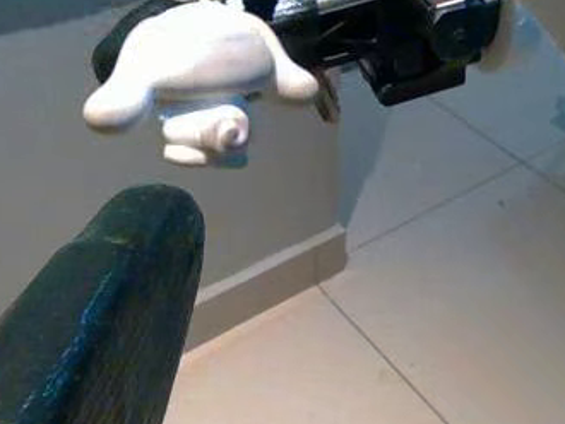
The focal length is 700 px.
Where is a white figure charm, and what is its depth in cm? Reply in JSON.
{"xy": [192, 62], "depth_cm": 14.7}
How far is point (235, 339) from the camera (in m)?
1.03
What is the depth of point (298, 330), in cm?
104.7
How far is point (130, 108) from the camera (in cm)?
14.3
